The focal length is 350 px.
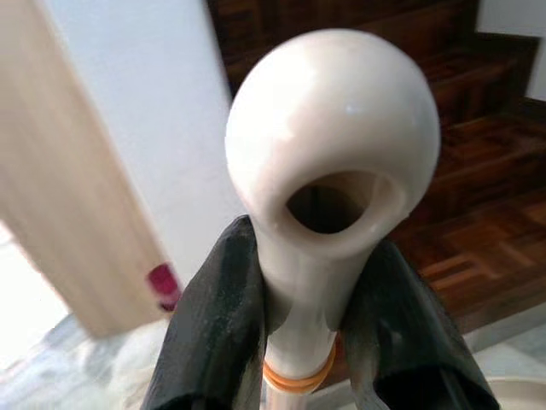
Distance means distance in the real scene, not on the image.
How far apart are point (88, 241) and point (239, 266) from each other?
3.222 feet

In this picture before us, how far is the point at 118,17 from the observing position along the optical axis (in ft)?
1.037

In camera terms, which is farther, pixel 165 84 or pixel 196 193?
pixel 196 193

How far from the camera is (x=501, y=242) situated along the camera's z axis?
863 millimetres

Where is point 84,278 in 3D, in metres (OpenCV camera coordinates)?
(-0.543, 0.215, 0.970)

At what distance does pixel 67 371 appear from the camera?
1.032 meters

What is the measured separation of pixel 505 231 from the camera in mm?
884

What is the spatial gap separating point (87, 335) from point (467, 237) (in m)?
1.145

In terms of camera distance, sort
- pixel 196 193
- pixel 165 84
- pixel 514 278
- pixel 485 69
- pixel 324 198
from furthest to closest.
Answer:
pixel 485 69 → pixel 514 278 → pixel 196 193 → pixel 165 84 → pixel 324 198

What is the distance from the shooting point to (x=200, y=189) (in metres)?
0.432

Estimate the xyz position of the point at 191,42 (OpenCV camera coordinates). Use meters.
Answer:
(-0.085, -0.157, 0.341)

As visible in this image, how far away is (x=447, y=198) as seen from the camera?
35.59 inches

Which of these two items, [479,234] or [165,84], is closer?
[165,84]

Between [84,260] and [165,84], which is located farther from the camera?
[84,260]

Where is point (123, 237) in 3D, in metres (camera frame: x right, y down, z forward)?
(-0.415, 0.096, 0.932)

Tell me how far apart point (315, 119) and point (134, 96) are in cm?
35.0

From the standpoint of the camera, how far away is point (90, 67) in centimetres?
33.3

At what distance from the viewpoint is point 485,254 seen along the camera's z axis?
2.775 feet

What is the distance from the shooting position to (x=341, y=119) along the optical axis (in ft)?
0.183

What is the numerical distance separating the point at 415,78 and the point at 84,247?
102.2cm

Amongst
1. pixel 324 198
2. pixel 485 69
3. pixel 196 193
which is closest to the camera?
pixel 324 198

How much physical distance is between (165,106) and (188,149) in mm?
54

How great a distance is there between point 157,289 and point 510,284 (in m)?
0.812
